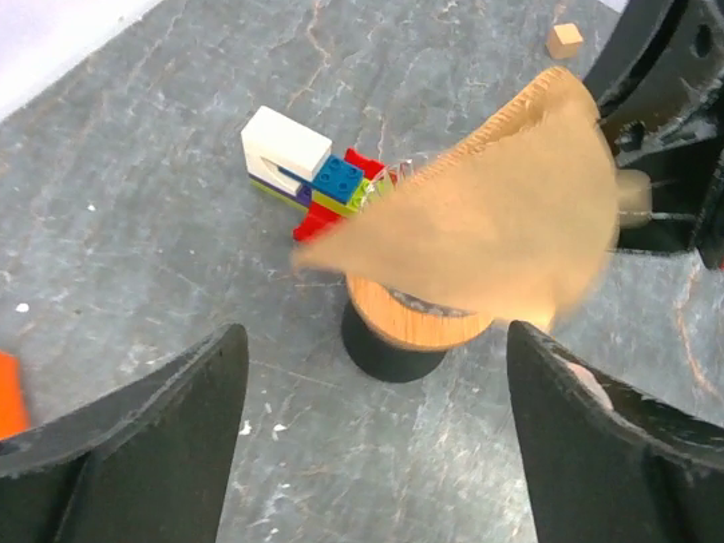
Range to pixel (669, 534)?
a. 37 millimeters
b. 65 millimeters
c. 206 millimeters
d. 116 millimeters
b. 65 millimeters
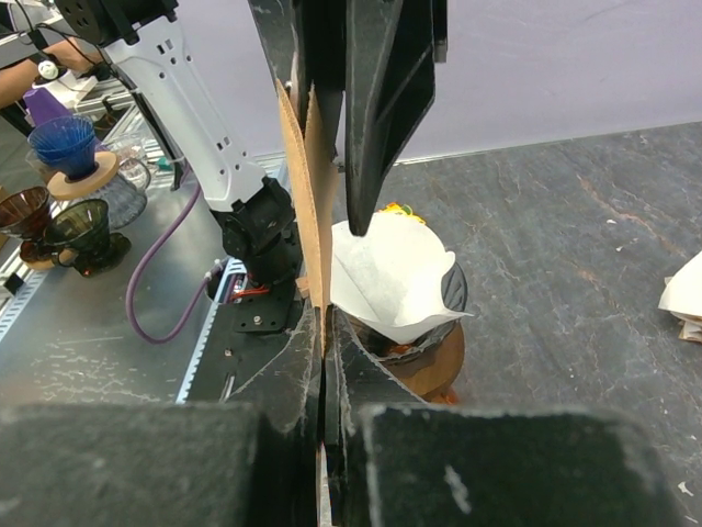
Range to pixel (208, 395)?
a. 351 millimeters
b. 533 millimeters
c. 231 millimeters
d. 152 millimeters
b. 533 millimeters
